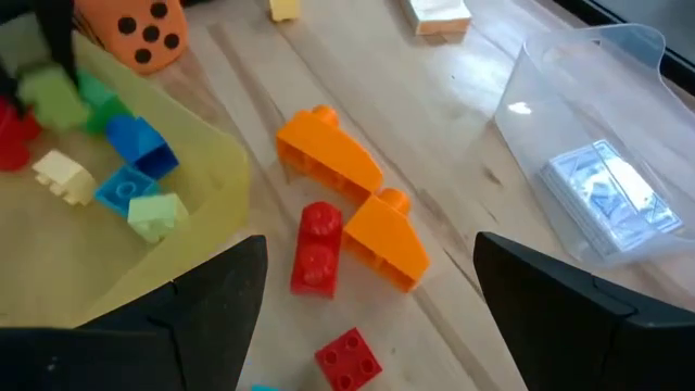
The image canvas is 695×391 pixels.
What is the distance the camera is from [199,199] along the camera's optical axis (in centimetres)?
29.2

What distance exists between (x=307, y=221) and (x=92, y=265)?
6.46 inches

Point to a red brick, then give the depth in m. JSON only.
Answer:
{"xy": [317, 248], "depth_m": 0.236}

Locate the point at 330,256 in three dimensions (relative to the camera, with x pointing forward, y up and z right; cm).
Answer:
(23.8, -4.3, -1.0)

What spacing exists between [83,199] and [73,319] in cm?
9.4

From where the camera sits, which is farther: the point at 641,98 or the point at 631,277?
the point at 641,98

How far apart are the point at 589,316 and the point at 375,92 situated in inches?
12.84

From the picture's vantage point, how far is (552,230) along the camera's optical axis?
29.4 cm

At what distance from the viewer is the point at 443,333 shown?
24.8 cm

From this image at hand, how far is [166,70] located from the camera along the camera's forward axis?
1.203 feet

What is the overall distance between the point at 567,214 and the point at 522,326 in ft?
0.82

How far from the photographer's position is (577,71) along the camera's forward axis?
39.8cm

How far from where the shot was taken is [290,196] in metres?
0.30

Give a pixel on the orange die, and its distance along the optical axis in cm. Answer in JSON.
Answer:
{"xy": [152, 27], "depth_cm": 33.1}

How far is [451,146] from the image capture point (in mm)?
334

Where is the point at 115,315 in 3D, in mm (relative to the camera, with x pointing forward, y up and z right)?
(61, -21, -40)

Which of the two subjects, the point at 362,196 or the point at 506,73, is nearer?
the point at 362,196

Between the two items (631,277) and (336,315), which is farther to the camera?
(631,277)

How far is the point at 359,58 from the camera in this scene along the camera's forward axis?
39.1 cm
